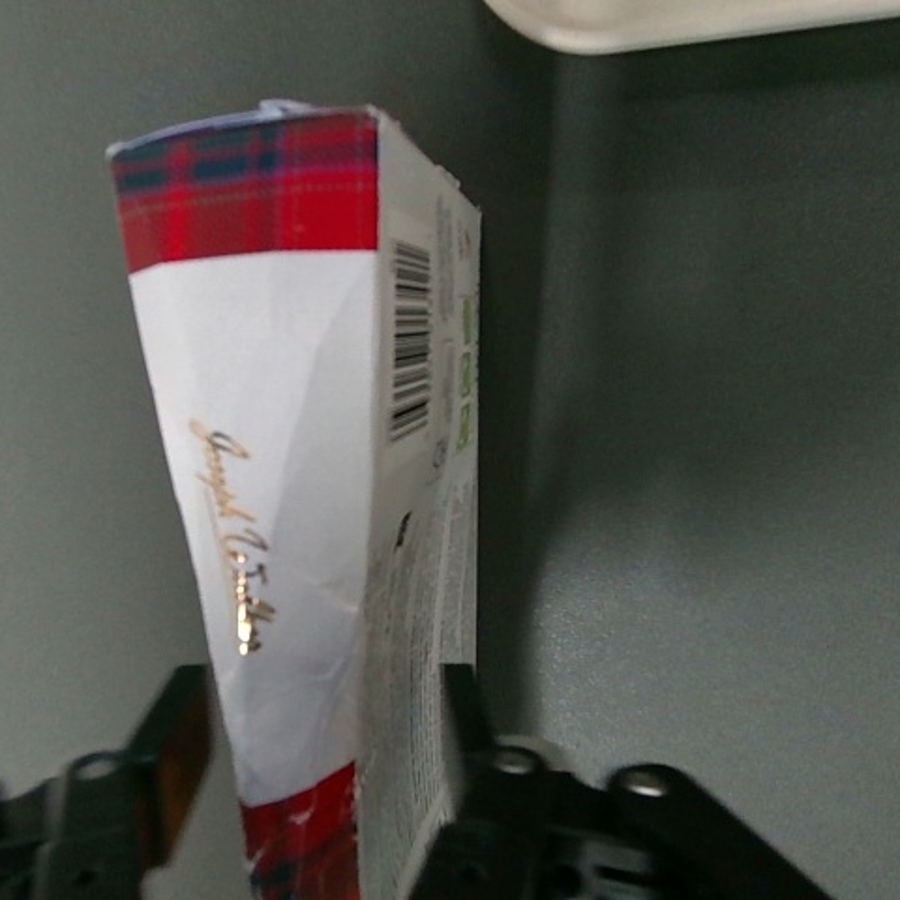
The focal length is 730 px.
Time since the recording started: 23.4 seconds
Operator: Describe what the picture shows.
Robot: A white carton with red plaid ends, gold script and a barcode sits on a dark grey surface between black gripper jaws, with the edge of a pale object at the top right.
Operator: To get the box at [310, 469] straight ahead of the gripper, up or down in its camera view?
Robot: up
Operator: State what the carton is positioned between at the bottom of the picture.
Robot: The carton is between the two black gripper jaws.
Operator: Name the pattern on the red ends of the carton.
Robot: Tartan plaid
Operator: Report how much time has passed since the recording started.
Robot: 23.4 seconds have passed since the recording started.
